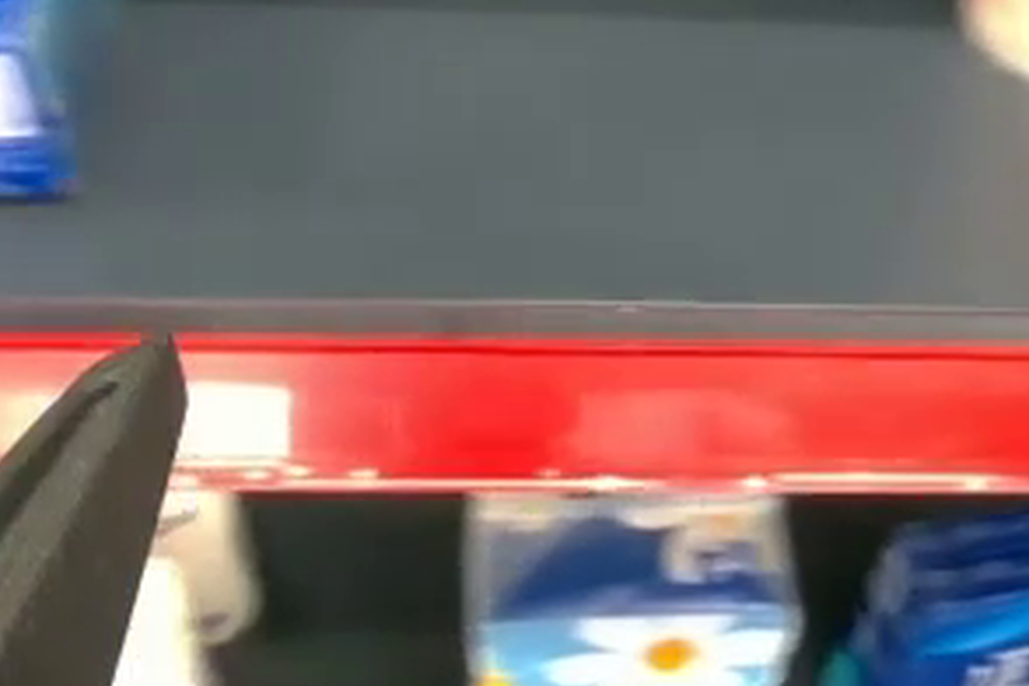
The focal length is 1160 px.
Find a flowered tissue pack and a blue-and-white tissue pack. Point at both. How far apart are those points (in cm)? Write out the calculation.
Flowered tissue pack: pixel (628, 586), depth ≈ 49.4 cm
Blue-and-white tissue pack: pixel (988, 628), depth ≈ 57.7 cm
Difference across the image ≈ 19.2 cm
Depth difference = 57.7 - 49.4 = 8.3 cm
Total distance = √(difference across the image² + depth difference²) = √(19.2² + 8.3²) = 20.9 cm
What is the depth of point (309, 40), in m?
0.362
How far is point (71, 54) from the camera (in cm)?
31.1
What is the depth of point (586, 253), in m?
0.305
